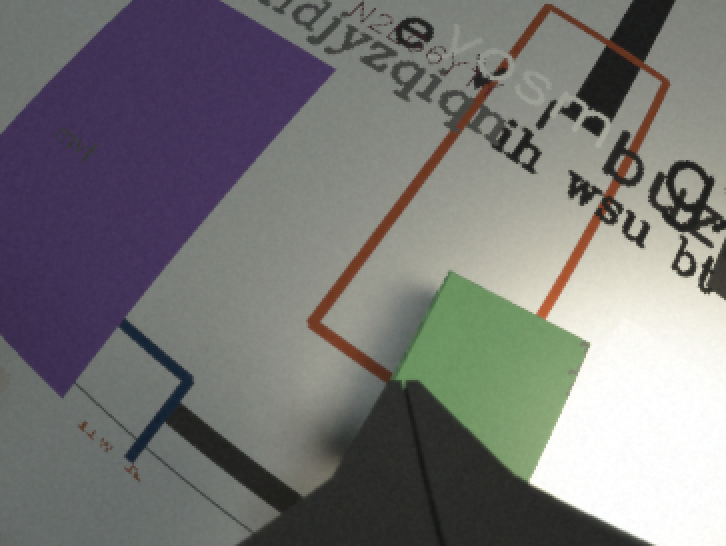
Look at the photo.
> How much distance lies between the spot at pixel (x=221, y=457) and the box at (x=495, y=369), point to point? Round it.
around 9 cm
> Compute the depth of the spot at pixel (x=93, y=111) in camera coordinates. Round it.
around 21 cm
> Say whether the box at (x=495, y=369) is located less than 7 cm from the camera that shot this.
no
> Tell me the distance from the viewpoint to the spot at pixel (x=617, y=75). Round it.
around 22 cm
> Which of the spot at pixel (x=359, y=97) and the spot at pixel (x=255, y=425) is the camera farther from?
the spot at pixel (x=359, y=97)
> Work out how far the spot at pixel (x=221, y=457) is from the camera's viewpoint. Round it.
around 18 cm
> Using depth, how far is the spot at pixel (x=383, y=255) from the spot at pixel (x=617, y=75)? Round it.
around 12 cm
